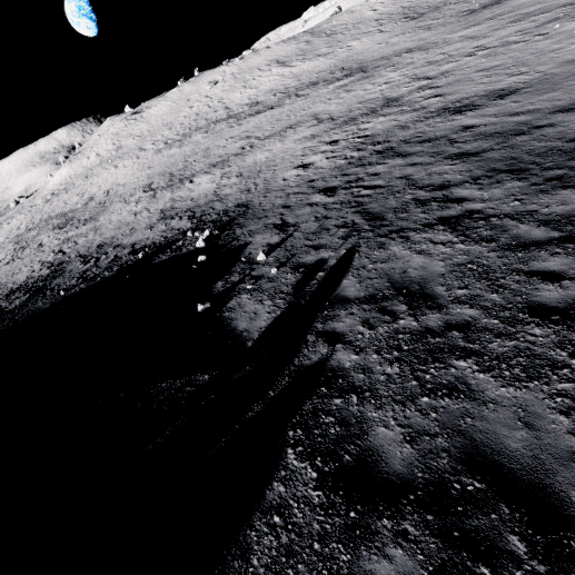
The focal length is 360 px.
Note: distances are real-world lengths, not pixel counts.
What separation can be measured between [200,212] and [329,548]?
1848 centimetres

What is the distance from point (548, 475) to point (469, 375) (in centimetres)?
157

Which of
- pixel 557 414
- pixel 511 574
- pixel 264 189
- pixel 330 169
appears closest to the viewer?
pixel 511 574

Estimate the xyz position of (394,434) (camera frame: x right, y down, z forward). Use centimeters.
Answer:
(147, 199, 484)

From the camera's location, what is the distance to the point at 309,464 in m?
4.94

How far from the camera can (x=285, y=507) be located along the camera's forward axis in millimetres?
4572

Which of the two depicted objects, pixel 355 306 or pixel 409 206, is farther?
pixel 409 206

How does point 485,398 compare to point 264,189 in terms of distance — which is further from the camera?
point 264,189

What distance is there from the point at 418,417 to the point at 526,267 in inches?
155

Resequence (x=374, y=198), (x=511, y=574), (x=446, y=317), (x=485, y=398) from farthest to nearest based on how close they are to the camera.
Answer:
(x=374, y=198), (x=446, y=317), (x=485, y=398), (x=511, y=574)

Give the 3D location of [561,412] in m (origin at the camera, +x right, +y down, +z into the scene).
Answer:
(3.38, 1.53, 4.25)

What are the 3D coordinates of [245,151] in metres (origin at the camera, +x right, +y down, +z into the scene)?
(-3.36, -11.08, 28.84)

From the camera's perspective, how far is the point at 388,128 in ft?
60.6

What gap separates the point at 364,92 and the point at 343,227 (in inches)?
841

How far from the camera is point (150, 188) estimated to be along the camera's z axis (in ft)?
113

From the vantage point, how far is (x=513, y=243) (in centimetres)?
730

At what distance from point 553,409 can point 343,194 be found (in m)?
10.6

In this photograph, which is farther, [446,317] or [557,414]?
[446,317]

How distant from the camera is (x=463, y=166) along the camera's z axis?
11.3 meters

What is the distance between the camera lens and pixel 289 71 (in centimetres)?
4967

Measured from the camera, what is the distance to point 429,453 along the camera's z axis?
14.6ft

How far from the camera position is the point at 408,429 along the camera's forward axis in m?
4.81

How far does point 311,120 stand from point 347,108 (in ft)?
9.84
